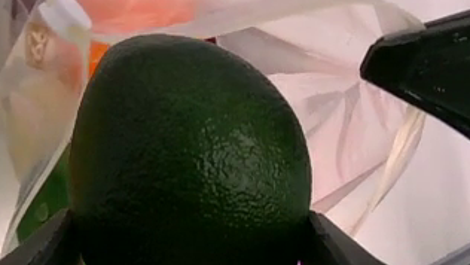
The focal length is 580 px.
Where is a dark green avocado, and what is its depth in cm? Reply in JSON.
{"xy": [189, 191], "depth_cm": 11.6}
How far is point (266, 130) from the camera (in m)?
0.124
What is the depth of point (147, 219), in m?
0.118
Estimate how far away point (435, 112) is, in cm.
18.3
